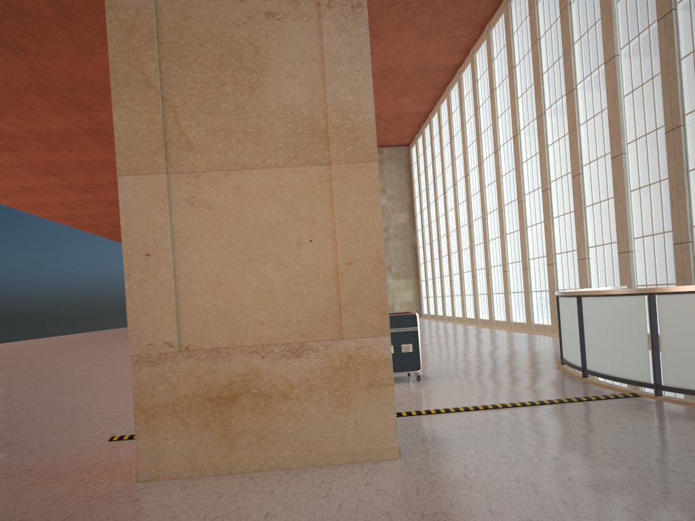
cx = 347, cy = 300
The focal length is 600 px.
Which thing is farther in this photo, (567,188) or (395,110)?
(395,110)

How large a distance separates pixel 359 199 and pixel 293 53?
74.2 inches

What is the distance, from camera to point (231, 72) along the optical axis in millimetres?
7022

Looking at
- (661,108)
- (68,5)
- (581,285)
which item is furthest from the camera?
(68,5)

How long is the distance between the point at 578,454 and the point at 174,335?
477 cm

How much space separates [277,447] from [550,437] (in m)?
3.43

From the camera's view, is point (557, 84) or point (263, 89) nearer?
point (263, 89)

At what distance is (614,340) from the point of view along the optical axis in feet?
35.0

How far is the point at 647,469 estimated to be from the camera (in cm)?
601

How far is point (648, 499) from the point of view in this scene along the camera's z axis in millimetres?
5194

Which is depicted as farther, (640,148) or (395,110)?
(395,110)

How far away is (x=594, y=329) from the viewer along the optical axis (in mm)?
11414

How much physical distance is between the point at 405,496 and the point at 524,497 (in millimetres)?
1089

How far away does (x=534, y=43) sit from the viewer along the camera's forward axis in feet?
93.0

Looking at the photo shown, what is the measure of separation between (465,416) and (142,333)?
4988mm

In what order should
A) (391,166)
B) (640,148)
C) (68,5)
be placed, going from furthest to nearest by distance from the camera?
(391,166) > (68,5) > (640,148)

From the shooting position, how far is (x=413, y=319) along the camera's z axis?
43.8 feet

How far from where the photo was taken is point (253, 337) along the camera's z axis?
7.02 meters

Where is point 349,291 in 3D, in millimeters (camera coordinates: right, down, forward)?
(28, -100, 7069)

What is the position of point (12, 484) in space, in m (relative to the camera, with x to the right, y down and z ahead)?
(-3.99, 2.20, 7.16)

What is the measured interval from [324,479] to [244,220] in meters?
3.07

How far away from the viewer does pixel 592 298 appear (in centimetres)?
1138

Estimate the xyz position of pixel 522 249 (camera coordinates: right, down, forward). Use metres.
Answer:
(9.26, -2.64, 31.82)
